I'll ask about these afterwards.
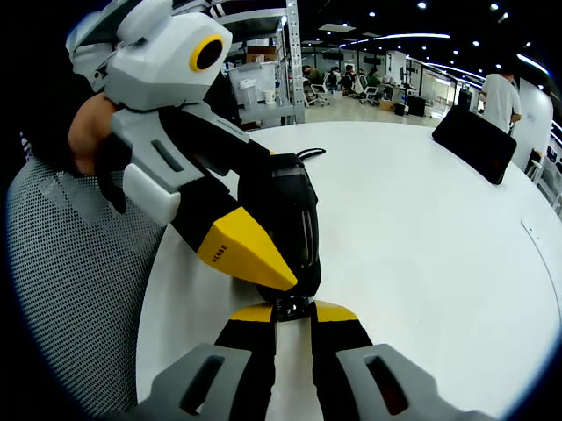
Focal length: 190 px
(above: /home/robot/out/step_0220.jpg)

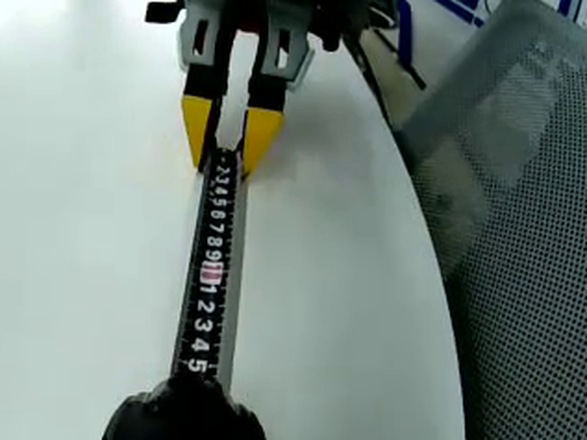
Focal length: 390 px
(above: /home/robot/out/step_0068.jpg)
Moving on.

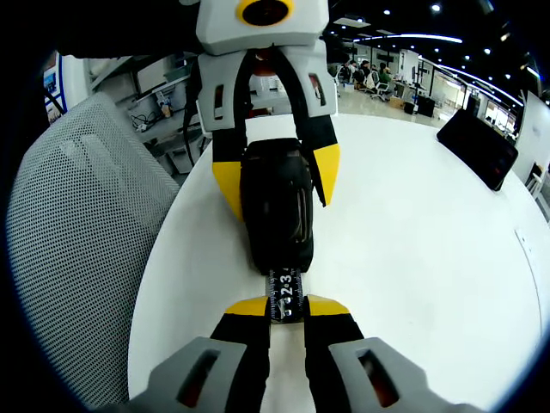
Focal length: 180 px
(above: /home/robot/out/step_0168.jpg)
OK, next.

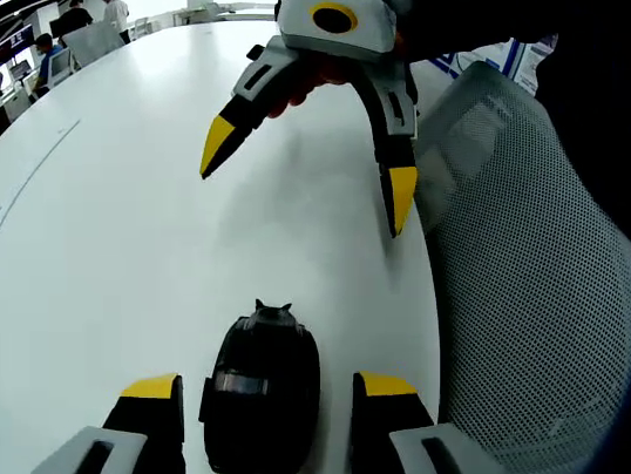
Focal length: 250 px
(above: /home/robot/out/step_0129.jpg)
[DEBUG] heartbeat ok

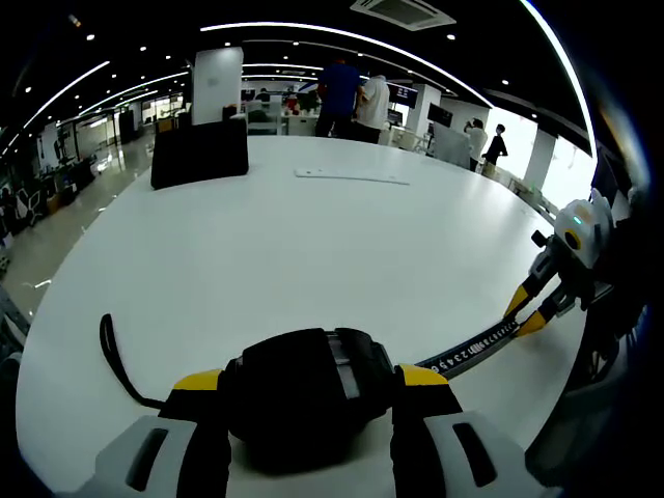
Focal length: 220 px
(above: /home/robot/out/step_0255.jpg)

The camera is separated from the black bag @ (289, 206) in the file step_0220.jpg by 9.9 cm.
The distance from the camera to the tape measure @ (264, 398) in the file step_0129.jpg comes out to 7.3 cm.
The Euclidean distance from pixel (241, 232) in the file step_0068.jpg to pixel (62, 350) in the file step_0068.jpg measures 11.9 cm.
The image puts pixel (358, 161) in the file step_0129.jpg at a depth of 29.3 cm.
